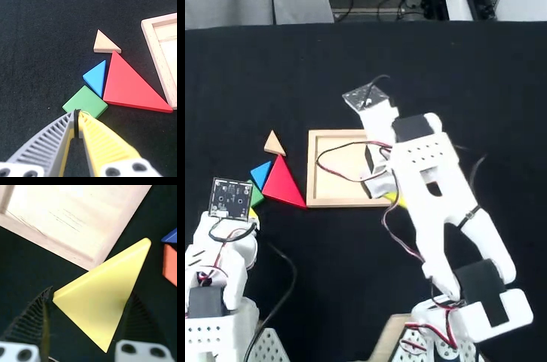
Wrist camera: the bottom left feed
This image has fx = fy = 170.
**Question:** Compare the depth of point 43,211 and point 22,336. Which is farther?
**Answer:** point 43,211

**Question:** Compare the depth of point 111,247 and point 131,350. Which is farther?
**Answer:** point 111,247

**Question:** Compare the depth of point 167,282 and point 170,207. Which is farther?
**Answer:** point 167,282

**Question:** Find the distance between point 167,193 and the camera.
**Answer:** around 16 cm

**Question:** Point 43,211 and point 170,207: distance?
**Answer:** around 12 cm

**Question:** Give an estimate of the distance between point 111,247 and point 167,193.
**Answer:** around 7 cm

